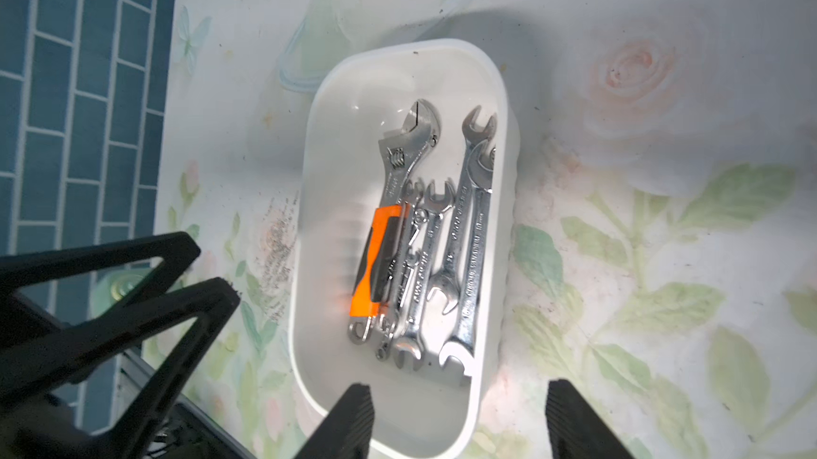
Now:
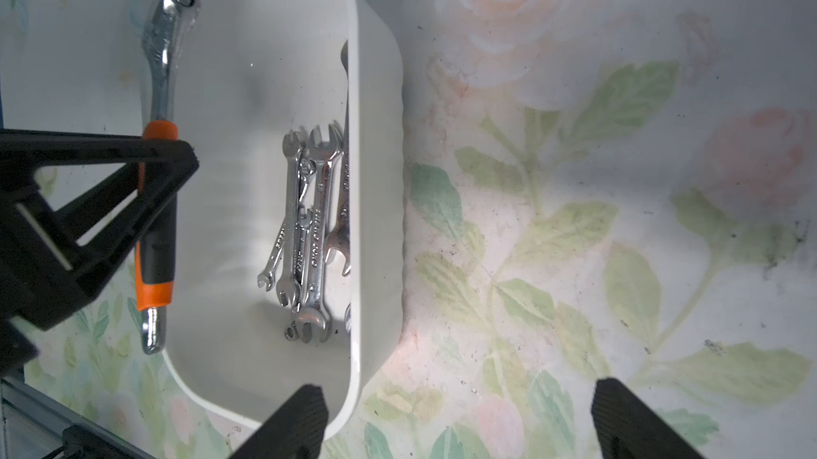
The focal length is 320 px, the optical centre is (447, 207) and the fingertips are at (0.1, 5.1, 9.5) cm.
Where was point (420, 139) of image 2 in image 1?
[528, 203]
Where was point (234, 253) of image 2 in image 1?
[345, 280]
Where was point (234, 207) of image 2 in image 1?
[351, 241]
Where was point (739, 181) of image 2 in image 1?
out of view
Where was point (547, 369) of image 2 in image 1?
[640, 438]
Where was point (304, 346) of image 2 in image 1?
[400, 372]
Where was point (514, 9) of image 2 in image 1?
[630, 102]
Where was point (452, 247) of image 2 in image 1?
[550, 304]
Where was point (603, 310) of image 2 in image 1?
[704, 390]
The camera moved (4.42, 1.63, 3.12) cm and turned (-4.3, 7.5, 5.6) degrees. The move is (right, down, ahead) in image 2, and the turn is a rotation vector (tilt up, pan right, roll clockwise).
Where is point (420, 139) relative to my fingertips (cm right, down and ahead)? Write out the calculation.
Match in image 1: (528, 203)
Lens distortion: small
Without the rotation = (528, 203) rotated by (4.3, -7.5, -5.6) degrees = (483, 174)
Parallax in x = 483 - 420 = 63 px
Pixels from centre = 483 - 447 = 36 px
Depth = (focal length * move right - pixels from centre * move ahead) / parallax = (320 * 4.42 - 36 * 3.12) / 63 = (1414.4 - 112.32) / 63 = 1302.08 / 63 = 20.7 cm
Right of the camera ≈ -1.7 cm
Down from the camera ≈ -4.1 cm
Offset = (right, down, depth) - fingertips = (-1.7, -4.1, 20.7) - (0.1, 5.1, 9.5) = (-1.8, -9.2, 11.2) cm
Between the fingers? no
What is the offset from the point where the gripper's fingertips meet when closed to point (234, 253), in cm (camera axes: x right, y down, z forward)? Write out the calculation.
Match in image 1: (345, 280)
Lens distortion: small
Without the rotation = (345, 280) rotated by (4.3, -7.5, -5.6) degrees = (306, 270)
Parallax in x = 306 - 234 = 72 px
Pixels from centre = 306 - 447 = -141 px
Depth = (focal length * move right - pixels from centre * move ahead) / parallax = (320 * 4.42 - (-141) * 3.12) / 72 = (1414.4 - (-439.92)) / 72 = 1854.32 / 72 = 25.8 cm
Right of the camera ≈ -17.2 cm
Down from the camera ≈ 3.4 cm
Offset = (right, down, depth) - fingertips = (-17.2, 3.4, 25.8) - (0.1, 5.1, 9.5) = (-17.3, -1.7, 16.3) cm
Between the fingers? no
